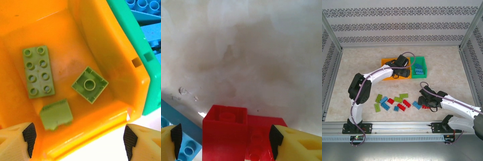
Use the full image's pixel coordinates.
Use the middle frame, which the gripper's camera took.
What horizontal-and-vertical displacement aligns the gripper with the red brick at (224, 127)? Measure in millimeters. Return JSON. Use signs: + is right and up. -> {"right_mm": -1, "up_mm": 5}
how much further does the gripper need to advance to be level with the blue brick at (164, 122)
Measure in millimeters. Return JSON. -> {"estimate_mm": 18}
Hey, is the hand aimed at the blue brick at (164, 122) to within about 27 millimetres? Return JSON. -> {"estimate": false}
